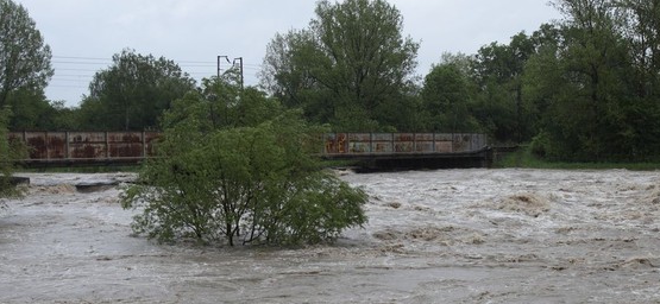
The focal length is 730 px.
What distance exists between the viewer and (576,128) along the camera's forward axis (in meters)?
59.2

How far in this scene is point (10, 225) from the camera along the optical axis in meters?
21.9

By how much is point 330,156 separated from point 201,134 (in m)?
36.2

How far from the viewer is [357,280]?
1197 centimetres

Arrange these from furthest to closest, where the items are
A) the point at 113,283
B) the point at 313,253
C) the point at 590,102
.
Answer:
1. the point at 590,102
2. the point at 313,253
3. the point at 113,283

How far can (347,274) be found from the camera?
1253cm

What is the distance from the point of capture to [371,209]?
2444cm

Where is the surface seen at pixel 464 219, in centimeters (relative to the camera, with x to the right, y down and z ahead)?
(399, 199, 2156)

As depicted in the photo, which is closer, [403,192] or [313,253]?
[313,253]

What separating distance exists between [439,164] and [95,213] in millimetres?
43774

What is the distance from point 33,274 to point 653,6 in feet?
179

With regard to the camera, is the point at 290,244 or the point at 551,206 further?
the point at 551,206

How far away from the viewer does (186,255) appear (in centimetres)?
1494

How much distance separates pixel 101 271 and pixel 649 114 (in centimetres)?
5202

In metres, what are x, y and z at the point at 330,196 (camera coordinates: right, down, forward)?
(0.00, 0.99, 16.21)

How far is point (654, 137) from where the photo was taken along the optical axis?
186 feet

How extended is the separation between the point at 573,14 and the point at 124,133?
3754 cm

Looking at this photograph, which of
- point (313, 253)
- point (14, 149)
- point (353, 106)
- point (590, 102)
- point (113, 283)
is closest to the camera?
point (113, 283)

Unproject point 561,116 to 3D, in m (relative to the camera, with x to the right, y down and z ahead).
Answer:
(18.73, -2.83, 58.31)

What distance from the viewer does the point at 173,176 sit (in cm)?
1605

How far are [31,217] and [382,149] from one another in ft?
124

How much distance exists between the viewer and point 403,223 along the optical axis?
20.5m
